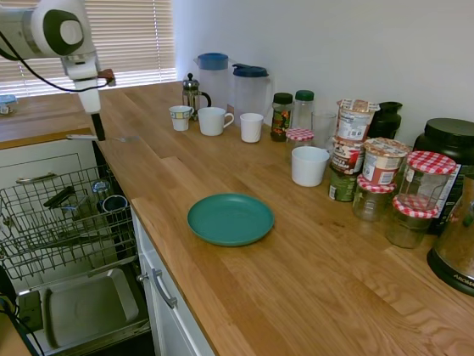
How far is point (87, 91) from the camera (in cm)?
75.3
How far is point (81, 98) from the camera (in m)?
0.755
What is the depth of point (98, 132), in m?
0.891
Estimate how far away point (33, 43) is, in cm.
65.9
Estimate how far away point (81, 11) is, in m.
0.732
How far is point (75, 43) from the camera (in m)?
0.696
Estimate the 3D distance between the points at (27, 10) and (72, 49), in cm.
9.9
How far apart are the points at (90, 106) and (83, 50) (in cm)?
12.8
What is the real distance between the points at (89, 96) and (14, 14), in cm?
19.7
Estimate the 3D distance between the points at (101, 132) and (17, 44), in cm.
27.7
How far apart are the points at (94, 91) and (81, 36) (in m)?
0.116
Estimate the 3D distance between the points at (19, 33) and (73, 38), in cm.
9.9
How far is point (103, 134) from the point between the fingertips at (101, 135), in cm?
1.3
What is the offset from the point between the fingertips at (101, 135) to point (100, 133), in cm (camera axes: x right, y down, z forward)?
0.3, -0.2, -1.4
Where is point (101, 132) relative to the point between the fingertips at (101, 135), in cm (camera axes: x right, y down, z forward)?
0.5, -0.4, -1.5
